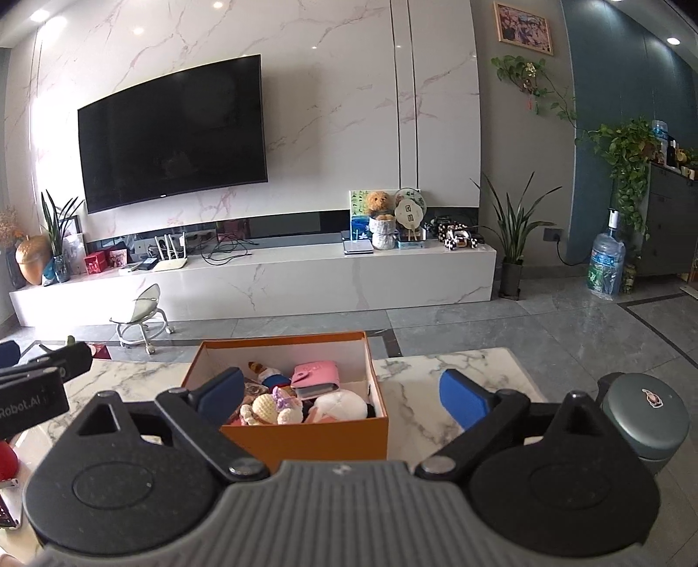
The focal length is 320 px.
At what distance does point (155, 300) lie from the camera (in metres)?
1.479

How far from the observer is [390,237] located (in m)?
1.671

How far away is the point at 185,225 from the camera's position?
5.675 ft

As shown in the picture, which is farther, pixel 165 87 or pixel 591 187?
pixel 591 187

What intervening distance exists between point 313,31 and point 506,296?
73.49 inches

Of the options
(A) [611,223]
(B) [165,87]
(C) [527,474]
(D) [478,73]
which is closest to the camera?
(C) [527,474]

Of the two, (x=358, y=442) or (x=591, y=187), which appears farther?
(x=591, y=187)

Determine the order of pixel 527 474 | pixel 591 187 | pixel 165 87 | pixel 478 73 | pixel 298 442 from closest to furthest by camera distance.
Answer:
1. pixel 527 474
2. pixel 298 442
3. pixel 165 87
4. pixel 478 73
5. pixel 591 187

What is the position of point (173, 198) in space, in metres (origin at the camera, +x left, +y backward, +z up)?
(0.987, -1.653, 0.550)

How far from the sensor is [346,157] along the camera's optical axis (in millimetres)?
1633

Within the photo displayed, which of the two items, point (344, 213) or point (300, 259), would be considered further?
point (344, 213)

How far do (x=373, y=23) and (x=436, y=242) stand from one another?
1.304 m

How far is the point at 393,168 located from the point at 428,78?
1.872 ft

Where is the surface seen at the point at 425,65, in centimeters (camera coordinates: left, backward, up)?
(-44.1, -142.3, 124.1)

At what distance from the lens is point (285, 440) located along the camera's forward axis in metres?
0.370

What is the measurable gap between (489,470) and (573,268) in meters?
2.553

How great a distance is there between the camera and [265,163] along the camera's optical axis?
1.517 meters

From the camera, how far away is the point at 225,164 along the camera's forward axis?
4.916 ft

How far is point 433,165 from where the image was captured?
1668mm

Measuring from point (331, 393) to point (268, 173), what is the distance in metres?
1.466

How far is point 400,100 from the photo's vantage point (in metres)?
1.513

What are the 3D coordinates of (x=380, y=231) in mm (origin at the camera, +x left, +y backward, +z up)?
(-185, -1651, 317)

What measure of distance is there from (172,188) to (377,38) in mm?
1372
